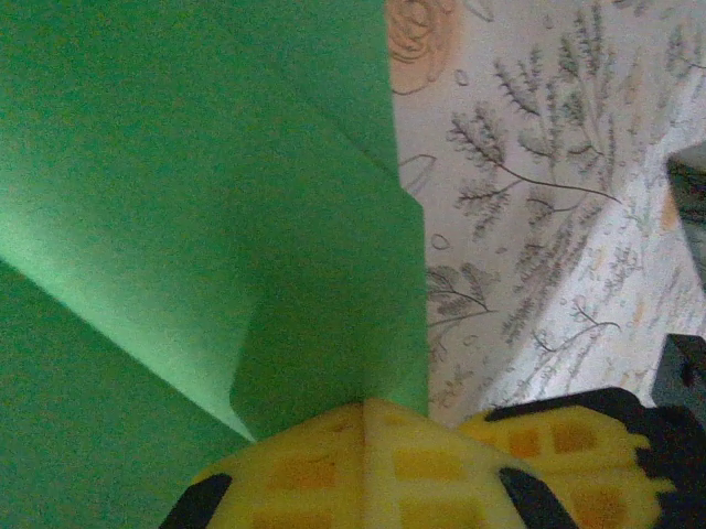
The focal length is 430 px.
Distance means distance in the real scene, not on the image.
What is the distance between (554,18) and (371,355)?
0.10 metres

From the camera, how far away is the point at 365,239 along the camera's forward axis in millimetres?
80

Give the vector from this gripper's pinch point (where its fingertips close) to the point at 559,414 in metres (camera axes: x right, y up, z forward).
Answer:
(0.051, -0.004, 0.016)

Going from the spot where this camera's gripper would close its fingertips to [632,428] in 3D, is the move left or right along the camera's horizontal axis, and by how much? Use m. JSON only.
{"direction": "right", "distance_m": 0.063}

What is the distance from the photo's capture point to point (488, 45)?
0.318ft

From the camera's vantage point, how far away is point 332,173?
0.230 feet

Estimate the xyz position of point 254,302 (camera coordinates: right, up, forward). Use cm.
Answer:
(-1.6, -0.6, 6.7)

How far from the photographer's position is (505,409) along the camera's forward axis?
0.12 metres

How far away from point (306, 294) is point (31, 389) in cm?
3.9

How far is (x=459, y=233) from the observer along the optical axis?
0.11 meters

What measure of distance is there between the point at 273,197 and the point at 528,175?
0.288ft

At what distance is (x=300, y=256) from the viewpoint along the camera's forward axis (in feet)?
0.23

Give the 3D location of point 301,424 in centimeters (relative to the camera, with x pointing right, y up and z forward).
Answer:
(-1.0, -3.0, 8.0)

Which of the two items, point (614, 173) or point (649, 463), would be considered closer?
point (649, 463)

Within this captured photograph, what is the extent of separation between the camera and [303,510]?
0.193 ft

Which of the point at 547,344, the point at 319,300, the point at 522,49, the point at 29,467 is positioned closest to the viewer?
the point at 29,467

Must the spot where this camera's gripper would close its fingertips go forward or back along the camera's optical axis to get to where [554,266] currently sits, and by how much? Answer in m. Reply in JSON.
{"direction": "forward", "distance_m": 0.057}

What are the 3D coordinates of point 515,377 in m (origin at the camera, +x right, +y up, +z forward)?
(0.057, -0.040, 0.153)

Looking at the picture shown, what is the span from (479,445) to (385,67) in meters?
0.07

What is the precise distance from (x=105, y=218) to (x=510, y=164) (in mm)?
99

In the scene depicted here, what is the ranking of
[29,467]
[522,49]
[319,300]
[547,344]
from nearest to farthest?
[29,467], [319,300], [522,49], [547,344]

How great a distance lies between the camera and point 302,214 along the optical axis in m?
0.07

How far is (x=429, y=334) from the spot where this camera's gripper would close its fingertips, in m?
0.03

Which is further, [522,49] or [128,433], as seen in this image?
[522,49]

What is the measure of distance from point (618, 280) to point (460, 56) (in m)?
0.16

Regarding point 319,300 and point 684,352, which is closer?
point 319,300

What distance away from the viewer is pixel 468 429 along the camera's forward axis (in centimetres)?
12.0
